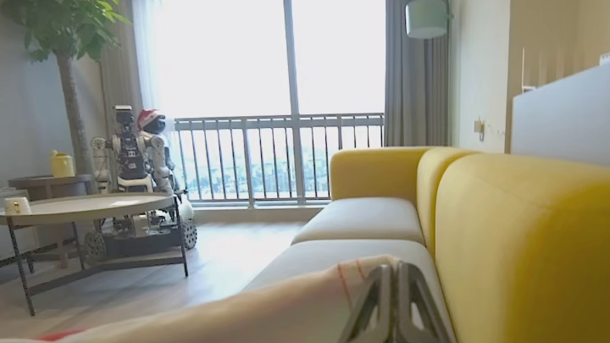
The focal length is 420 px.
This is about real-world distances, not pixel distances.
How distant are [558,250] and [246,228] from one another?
137.75 inches

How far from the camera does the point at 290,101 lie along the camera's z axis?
421.5cm

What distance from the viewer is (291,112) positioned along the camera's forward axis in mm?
4215

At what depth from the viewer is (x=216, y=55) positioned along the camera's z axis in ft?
14.279

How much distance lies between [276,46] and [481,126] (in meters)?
2.507

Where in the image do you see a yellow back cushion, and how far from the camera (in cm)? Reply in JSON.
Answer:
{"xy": [592, 309], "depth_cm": 41.6}

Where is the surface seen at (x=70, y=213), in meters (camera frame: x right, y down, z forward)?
(-1.032, 0.203, 2.088)

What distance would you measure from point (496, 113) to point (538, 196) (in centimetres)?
149.3

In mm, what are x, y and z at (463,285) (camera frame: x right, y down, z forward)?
(335, 242, 833)

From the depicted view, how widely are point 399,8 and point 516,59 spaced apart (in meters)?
2.251

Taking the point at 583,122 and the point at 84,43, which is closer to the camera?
the point at 583,122

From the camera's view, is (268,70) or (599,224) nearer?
(599,224)

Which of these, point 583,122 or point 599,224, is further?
point 583,122

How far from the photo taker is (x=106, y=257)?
2975 mm

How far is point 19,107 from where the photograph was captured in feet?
11.148

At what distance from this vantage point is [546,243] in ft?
1.487

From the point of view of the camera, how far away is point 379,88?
3964mm

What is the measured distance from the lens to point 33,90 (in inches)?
138.85
